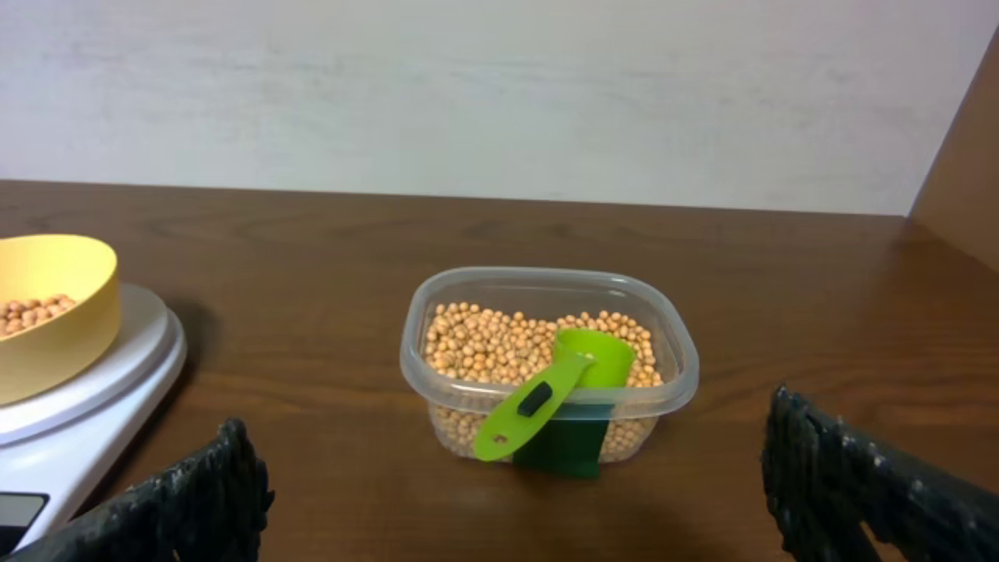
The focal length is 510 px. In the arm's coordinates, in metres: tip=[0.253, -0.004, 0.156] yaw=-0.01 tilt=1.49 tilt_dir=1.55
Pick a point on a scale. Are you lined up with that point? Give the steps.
Scale: pixel (67, 428)
Going straight down, the gripper lands: below the picture
Error right in the picture ~ -0.220 m
Error up in the picture ~ 0.129 m
Picture right, in the arm's axes = (cos(yaw), sin(yaw)) = (cos(-0.01), sin(-0.01)) = (1.000, -0.010)
Picture up, in the arm's axes = (-sin(yaw), cos(yaw)) = (0.010, 1.000)
Move = error right * picture right + error up * picture up = -0.220 * (1.000, -0.010) + 0.129 * (0.010, 1.000) = (-0.219, 0.131) m
New position = tip + move = (0.253, -0.004) + (-0.219, 0.131) = (0.034, 0.127) m
Length of the move = sqrt((-0.219)**2 + 0.131**2) = 0.255 m
Lined up (within 0.02 m)? 0.255 >= 0.02, so no
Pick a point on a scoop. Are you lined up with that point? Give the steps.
Scoop: pixel (590, 364)
Going straight down, the gripper lands: below the picture
Error right in the picture ~ 0.058 m
Error up in the picture ~ 0.153 m
Picture right, in the arm's axes = (cos(yaw), sin(yaw)) = (cos(-0.01), sin(-0.01)) = (1.000, -0.010)
Picture up, in the arm's axes = (-sin(yaw), cos(yaw)) = (0.010, 1.000)
Move = error right * picture right + error up * picture up = 0.058 * (1.000, -0.010) + 0.153 * (0.010, 1.000) = (0.060, 0.152) m
New position = tip + move = (0.253, -0.004) + (0.060, 0.152) = (0.313, 0.148) m
Length of the move = sqrt(0.060**2 + 0.152**2) = 0.163 m
Lined up (within 0.02 m)? 0.163 >= 0.02, so no
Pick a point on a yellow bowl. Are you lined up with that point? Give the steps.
Yellow bowl: pixel (56, 264)
Going straight down, the gripper lands: below the picture
Error right in the picture ~ -0.275 m
Error up in the picture ~ 0.217 m
Picture right, in the arm's axes = (cos(yaw), sin(yaw)) = (cos(-0.01), sin(-0.01)) = (1.000, -0.010)
Picture up, in the arm's axes = (-sin(yaw), cos(yaw)) = (0.010, 1.000)
Move = error right * picture right + error up * picture up = -0.275 * (1.000, -0.010) + 0.217 * (0.010, 1.000) = (-0.273, 0.220) m
New position = tip + move = (0.253, -0.004) + (-0.273, 0.220) = (-0.020, 0.216) m
Length of the move = sqrt((-0.273)**2 + 0.220**2) = 0.351 m
Lined up (within 0.02 m)? 0.351 >= 0.02, so no
